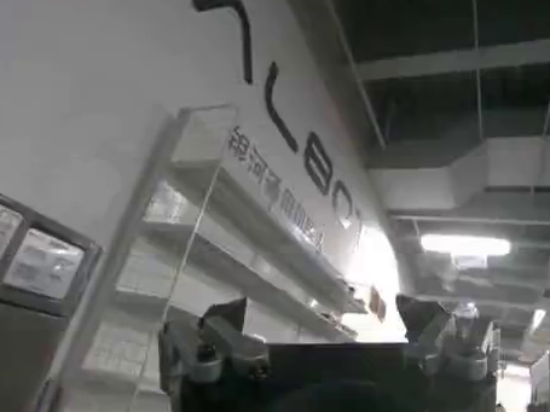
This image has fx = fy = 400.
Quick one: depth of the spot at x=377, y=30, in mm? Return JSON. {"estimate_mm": 3993}
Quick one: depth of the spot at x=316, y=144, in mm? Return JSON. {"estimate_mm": 3585}
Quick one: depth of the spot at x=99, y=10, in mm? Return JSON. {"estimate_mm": 1656}
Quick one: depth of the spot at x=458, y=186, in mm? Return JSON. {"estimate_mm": 4662}
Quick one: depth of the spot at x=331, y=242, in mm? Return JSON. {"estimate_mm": 4040}
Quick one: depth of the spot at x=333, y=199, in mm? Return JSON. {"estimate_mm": 4001}
